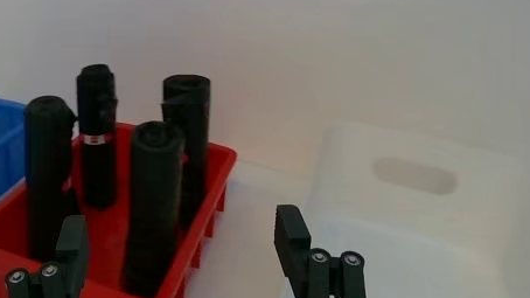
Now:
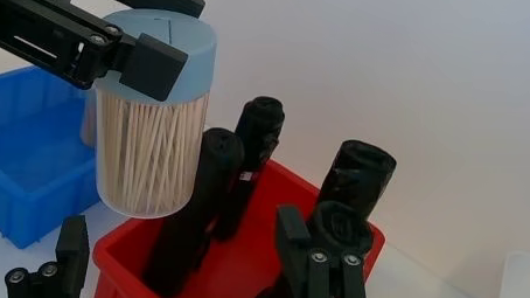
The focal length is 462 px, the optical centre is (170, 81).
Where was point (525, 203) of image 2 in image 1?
[336, 88]
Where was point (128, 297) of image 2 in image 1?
[0, 268]
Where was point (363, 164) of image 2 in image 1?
[184, 90]
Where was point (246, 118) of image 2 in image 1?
[81, 88]
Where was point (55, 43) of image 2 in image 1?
out of view
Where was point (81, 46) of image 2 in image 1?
out of view
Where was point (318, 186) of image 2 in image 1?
hidden
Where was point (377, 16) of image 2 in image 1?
out of view
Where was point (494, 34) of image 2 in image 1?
out of view
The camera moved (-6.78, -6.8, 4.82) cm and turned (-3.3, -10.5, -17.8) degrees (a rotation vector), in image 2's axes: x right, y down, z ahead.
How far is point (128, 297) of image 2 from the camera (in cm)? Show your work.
In image 1: (0, 268)
Lens distortion: small
With the camera's turn undone = (0, 268) rotated by (3.3, 10.5, 17.8) degrees = (51, 185)
Parallax in y = 185 − 297 = -112 px
Pixels from centre = 185 − 81 = 104 px
Depth = (focal length × move down − pixels from centre × move ahead) / parallax = (462 × (-6.8) − 104 × 4.82) / (-112) = (-3141.6 − 501.28) / (-112) = -3642.88 / (-112) = 32.5 cm
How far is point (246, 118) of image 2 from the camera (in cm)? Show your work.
In image 1: (81, 88)
Lens distortion: small
With the camera's turn undone = (81, 88) rotated by (3.3, 10.5, 17.8) degrees = (171, 48)
Parallax in x = 171 − 246 = -75 px
Pixels from centre = 171 − 170 = 1 px
Depth = (focal length × move right − pixels from centre × move ahead) / parallax = (462 × (-6.78) − 1 × 4.82) / (-75) = (-3132.36 − 4.82) / (-75) = -3137.18 / (-75) = 41.8 cm
